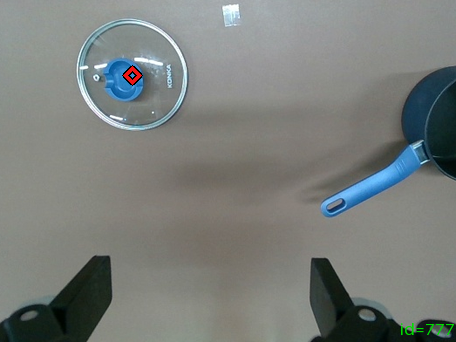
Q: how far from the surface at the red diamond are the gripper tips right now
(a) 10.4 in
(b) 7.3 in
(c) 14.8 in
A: c
